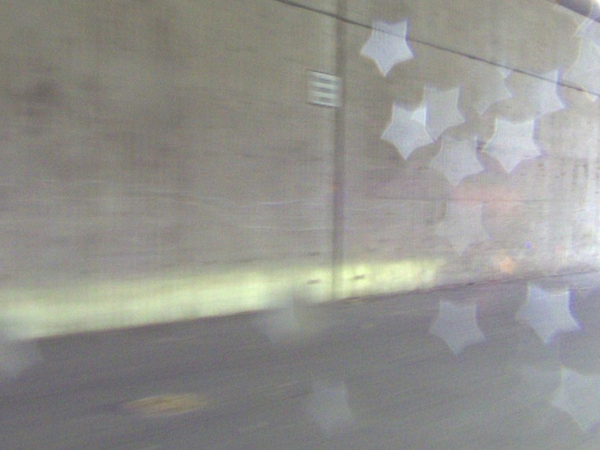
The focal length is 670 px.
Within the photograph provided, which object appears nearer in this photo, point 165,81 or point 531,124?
point 165,81

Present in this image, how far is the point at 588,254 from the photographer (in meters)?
15.8

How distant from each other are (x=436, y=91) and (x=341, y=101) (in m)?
2.43

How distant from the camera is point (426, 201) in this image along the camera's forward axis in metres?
10.9

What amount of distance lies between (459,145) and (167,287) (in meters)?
6.28

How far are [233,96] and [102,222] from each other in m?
2.25

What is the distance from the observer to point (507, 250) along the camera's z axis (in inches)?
511

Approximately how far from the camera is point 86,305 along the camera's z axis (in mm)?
6456

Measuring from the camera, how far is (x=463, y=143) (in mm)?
11702

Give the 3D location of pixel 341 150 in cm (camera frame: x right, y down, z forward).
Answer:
(53, -98, 933)

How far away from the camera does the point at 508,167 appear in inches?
509

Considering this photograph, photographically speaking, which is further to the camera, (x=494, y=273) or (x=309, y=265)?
(x=494, y=273)

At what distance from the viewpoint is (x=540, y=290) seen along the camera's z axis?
1124 cm

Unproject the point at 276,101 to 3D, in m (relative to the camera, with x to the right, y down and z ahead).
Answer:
(-0.31, -1.47, 8.34)

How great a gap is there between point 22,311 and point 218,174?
2.71 meters

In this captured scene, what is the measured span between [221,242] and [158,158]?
127 centimetres

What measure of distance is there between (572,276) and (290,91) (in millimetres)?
7709

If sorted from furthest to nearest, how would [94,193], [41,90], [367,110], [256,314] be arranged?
1. [367,110]
2. [256,314]
3. [94,193]
4. [41,90]

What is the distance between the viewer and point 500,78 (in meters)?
12.6

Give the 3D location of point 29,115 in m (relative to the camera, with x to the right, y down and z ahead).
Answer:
(-2.50, -0.98, 5.94)

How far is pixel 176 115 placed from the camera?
23.7 ft

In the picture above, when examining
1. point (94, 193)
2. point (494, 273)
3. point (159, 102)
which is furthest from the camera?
point (494, 273)

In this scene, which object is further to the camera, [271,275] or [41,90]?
[271,275]
